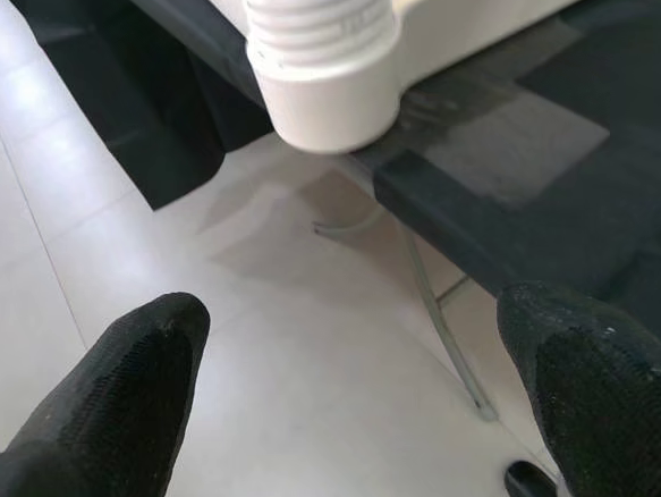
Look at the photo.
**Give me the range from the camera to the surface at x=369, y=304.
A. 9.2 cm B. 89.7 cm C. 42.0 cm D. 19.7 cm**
B. 89.7 cm

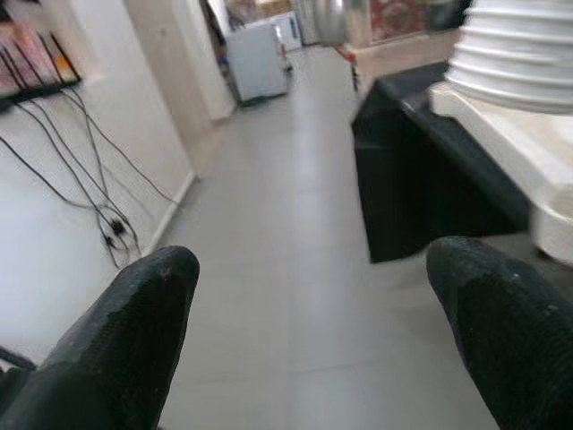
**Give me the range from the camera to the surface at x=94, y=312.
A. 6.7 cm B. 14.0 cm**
A. 6.7 cm

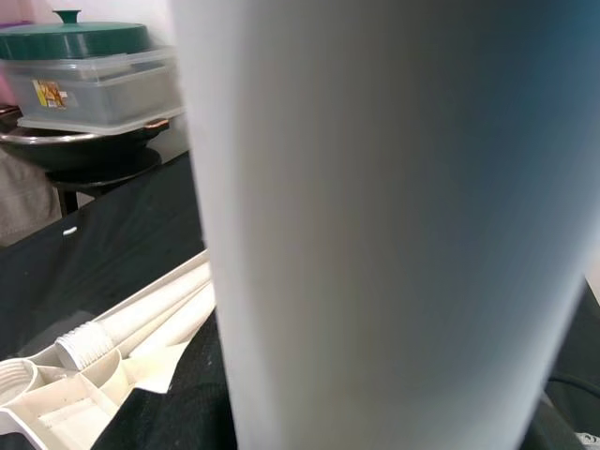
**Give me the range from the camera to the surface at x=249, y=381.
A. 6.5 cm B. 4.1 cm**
A. 6.5 cm

